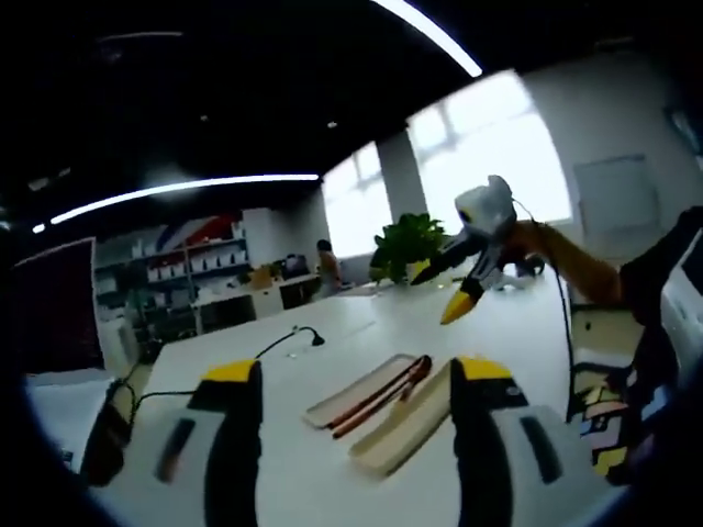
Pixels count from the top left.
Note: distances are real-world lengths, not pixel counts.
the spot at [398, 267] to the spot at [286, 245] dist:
459.9 centimeters
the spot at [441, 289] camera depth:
97.9 centimeters
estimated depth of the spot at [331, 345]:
59.4 centimeters
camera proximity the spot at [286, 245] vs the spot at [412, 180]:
the spot at [412, 180]
